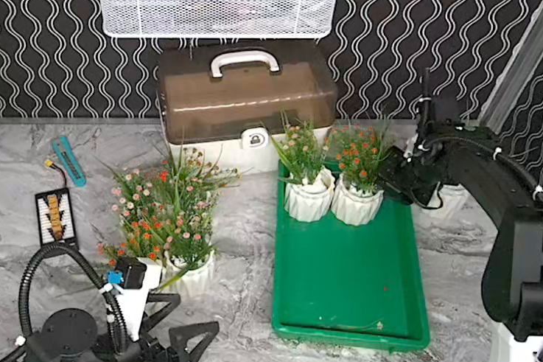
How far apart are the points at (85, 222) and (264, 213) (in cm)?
34.7
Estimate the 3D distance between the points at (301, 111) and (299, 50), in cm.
12.0
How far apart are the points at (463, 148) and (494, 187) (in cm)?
9.1
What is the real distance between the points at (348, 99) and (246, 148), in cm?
33.9
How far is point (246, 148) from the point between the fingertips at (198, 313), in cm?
38.8
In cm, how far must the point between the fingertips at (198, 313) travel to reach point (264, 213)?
38.9
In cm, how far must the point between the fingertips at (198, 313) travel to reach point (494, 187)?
39.4
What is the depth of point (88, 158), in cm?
116.7
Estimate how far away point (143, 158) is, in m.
1.169
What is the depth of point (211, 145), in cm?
100.2
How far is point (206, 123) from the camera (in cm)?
107.5
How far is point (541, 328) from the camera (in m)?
0.597
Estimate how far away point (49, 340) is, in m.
0.556
